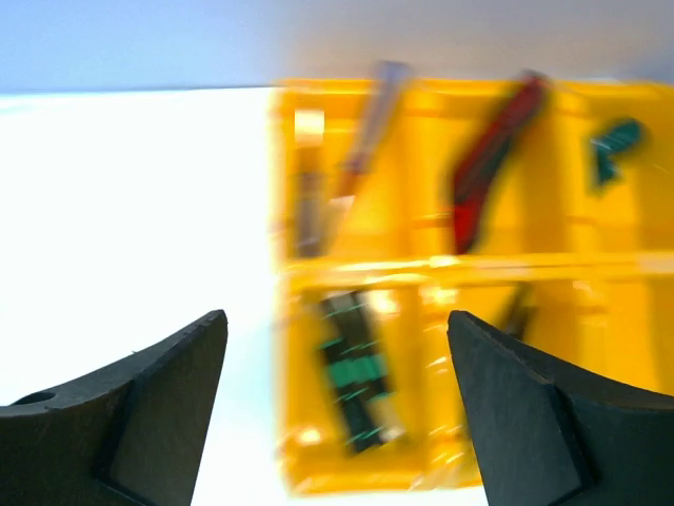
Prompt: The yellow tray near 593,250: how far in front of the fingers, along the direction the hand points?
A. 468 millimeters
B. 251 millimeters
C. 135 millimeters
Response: C

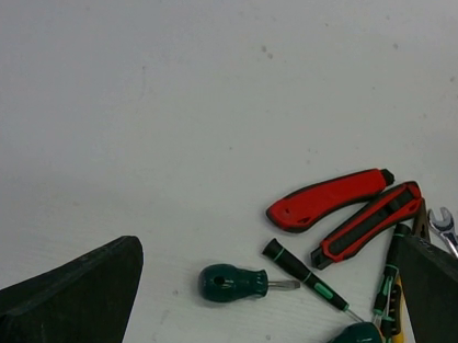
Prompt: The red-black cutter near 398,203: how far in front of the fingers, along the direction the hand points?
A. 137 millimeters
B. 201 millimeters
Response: B

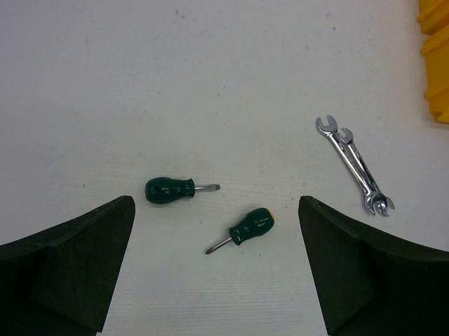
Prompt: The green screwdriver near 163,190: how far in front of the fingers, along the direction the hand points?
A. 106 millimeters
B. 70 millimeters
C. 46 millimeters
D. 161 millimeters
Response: A

